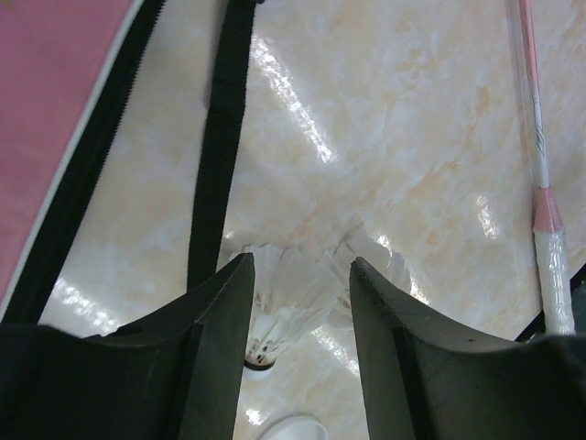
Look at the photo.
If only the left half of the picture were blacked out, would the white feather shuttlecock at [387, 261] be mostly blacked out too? no
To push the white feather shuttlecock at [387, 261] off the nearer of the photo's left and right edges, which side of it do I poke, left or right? left
